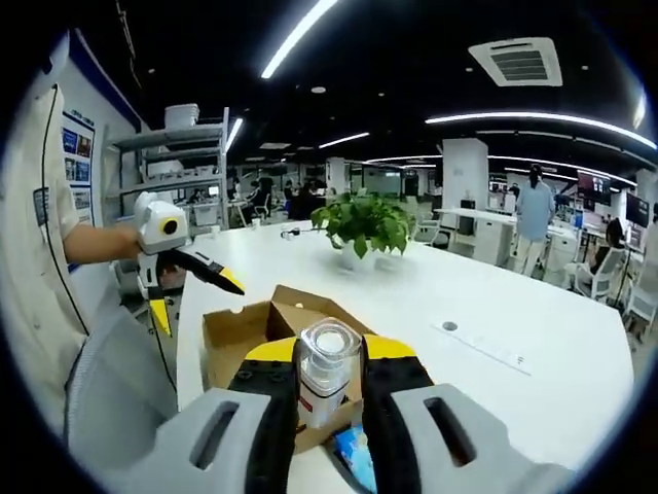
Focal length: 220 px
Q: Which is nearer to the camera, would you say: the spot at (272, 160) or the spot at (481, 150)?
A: the spot at (481, 150)
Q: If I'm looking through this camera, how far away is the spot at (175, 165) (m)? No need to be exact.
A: approximately 3.3 metres
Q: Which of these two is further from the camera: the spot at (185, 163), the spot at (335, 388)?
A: the spot at (185, 163)
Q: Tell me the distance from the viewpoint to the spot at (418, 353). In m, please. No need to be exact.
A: approximately 0.4 metres
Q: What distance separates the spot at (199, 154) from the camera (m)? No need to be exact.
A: approximately 2.9 metres
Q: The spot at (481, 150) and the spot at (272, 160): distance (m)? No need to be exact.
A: approximately 5.9 metres
